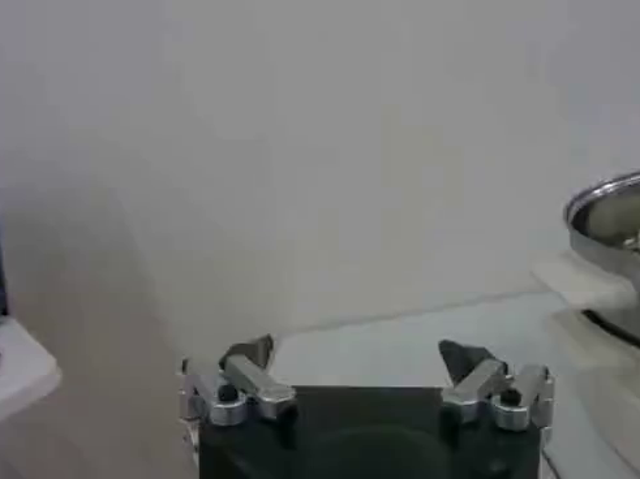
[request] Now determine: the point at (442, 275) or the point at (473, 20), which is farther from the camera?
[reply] The point at (442, 275).
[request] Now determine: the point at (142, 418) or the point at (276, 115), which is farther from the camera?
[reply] The point at (142, 418).
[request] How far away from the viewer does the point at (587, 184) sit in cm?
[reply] 62.2 cm.
